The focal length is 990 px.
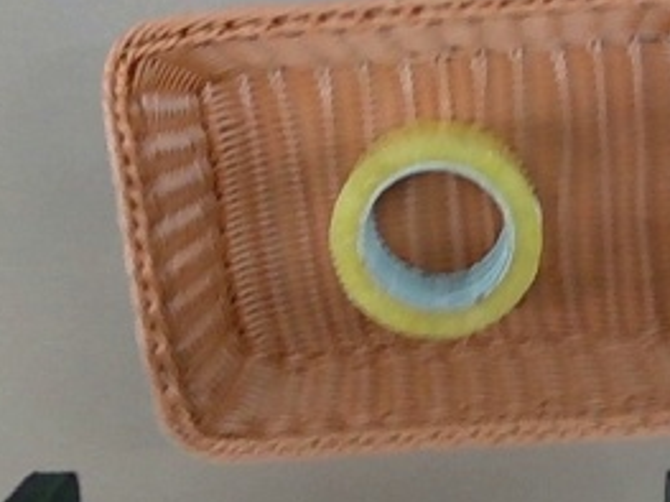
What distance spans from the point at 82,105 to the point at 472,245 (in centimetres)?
24.1

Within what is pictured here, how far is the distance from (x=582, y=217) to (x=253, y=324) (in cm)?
20.4

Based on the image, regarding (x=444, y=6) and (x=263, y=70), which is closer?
(x=444, y=6)

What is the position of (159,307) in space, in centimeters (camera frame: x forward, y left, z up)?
(54.3, 9.2, -2.8)

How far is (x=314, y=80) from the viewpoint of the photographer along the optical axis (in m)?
0.56

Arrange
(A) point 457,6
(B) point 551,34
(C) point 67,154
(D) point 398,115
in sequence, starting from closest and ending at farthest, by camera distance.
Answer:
(A) point 457,6 < (B) point 551,34 < (D) point 398,115 < (C) point 67,154

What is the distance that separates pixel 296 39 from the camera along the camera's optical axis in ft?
1.70

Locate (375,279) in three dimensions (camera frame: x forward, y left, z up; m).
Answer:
(0.542, -0.023, -0.014)

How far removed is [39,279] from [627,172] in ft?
1.17

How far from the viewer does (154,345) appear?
548 mm

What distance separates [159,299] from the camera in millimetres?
542

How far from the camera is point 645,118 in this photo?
54.2 centimetres

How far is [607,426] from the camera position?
1.739 ft

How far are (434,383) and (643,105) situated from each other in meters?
0.20

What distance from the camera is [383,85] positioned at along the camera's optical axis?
0.56 m

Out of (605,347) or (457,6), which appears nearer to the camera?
(457,6)

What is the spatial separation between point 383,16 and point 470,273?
0.16 metres

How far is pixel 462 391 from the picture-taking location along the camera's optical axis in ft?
1.85

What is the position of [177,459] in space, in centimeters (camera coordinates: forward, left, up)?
(64.3, 9.5, -12.6)

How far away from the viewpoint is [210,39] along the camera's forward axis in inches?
19.73

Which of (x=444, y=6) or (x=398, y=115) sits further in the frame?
(x=398, y=115)

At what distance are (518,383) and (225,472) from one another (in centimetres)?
19.7

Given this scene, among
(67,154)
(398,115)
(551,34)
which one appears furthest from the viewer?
(67,154)
